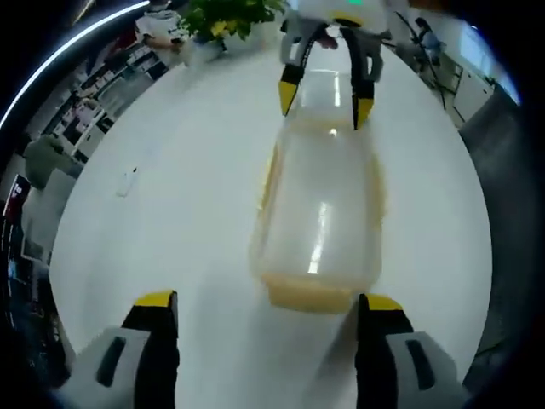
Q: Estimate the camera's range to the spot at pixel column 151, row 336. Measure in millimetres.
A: 50 millimetres
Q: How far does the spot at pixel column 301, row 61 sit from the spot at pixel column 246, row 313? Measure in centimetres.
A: 25.2 centimetres
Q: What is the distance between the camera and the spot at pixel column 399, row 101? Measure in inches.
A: 8.2 inches
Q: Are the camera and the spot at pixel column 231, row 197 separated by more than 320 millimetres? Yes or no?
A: no
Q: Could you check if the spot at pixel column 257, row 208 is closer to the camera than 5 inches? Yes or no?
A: no
